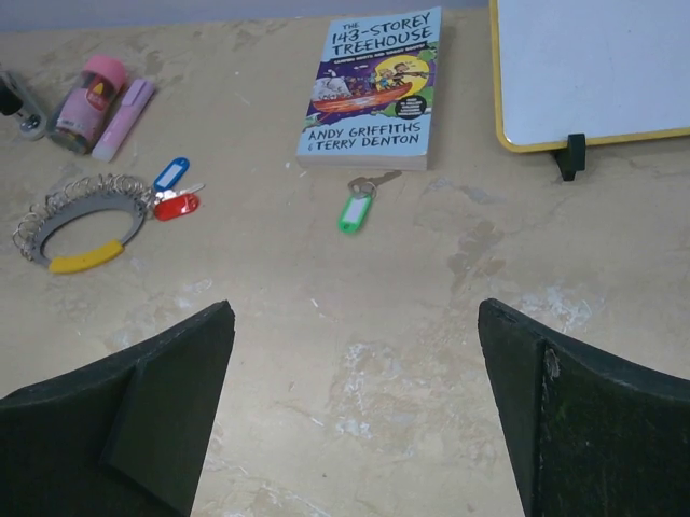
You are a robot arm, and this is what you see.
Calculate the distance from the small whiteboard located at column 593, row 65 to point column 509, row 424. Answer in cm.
Roughly 35.4 cm.

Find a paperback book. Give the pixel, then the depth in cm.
column 376, row 85, 43.9 cm

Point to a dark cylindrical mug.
Can't see any dark cylindrical mug.

